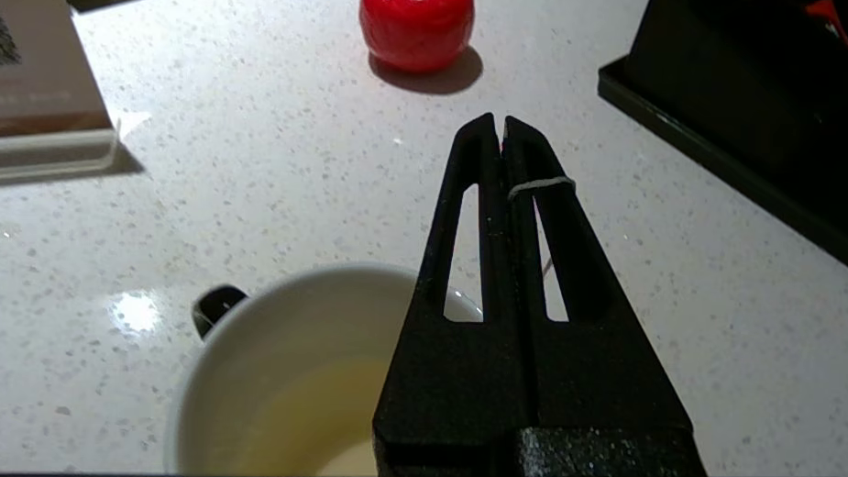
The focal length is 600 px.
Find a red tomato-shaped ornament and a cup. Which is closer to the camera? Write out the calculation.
Red tomato-shaped ornament: at (416, 15), depth ≈ 36.8 cm
Cup: at (278, 393), depth ≈ 18.7 cm
Depths: 18.7 < 36.8
Closer to the camera: cup
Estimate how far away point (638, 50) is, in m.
0.38
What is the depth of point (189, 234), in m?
0.30
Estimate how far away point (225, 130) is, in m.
0.35
